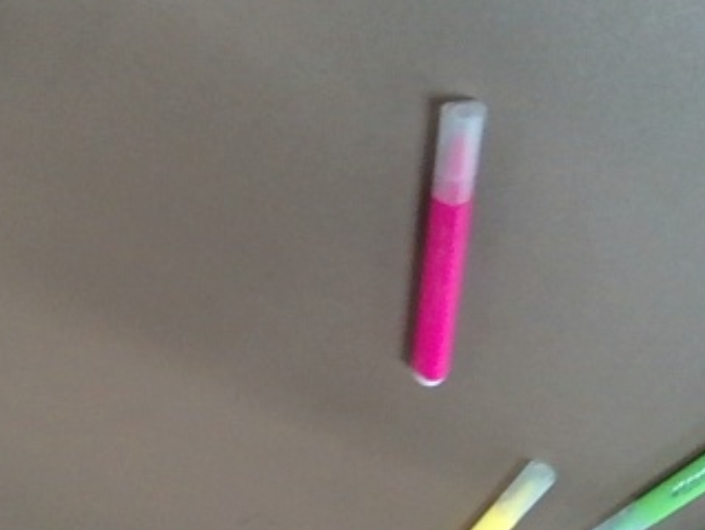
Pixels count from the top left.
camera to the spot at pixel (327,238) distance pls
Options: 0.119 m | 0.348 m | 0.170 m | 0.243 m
0.348 m
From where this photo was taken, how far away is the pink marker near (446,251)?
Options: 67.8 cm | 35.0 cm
35.0 cm
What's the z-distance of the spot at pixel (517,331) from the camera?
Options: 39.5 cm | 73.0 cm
39.5 cm
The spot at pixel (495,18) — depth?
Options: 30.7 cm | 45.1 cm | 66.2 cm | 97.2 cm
30.7 cm
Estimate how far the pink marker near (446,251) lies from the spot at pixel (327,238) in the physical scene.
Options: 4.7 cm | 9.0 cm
4.7 cm
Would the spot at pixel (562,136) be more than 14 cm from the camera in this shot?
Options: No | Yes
Yes
